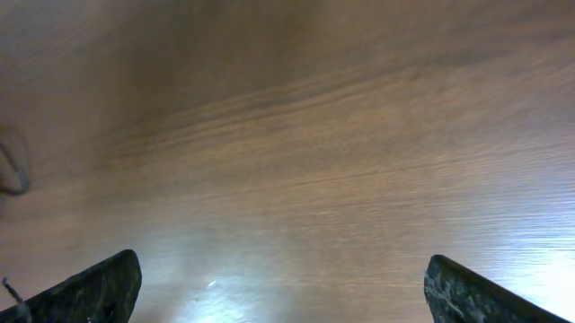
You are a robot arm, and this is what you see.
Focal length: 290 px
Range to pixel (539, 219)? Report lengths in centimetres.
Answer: That's 22.3 centimetres.
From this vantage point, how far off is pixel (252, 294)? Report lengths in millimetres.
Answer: It's roughly 335 millimetres from the lens.
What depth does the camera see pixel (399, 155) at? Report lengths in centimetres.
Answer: It's 25.7 centimetres away.
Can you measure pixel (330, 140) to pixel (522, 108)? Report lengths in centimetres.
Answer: The distance is about 15.1 centimetres.
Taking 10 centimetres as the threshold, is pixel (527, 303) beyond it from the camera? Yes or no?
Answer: no
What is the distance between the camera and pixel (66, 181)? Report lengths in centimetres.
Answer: The depth is 44.4 centimetres.
